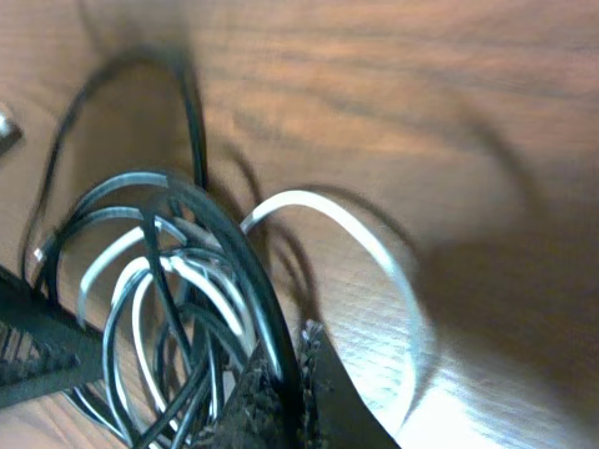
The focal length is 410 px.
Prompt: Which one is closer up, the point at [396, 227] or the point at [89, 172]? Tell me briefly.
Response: Going with the point at [396, 227].

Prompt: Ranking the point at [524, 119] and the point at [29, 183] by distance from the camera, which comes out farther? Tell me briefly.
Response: The point at [29, 183], by depth.

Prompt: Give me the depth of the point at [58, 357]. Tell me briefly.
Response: That's 16.0 cm.

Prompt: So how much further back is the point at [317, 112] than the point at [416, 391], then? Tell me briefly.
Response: Approximately 3.2 cm.

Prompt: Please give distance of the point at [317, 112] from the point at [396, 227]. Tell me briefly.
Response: Straight line: 5.5 cm.

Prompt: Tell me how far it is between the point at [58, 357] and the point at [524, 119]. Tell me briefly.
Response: 18.9 cm

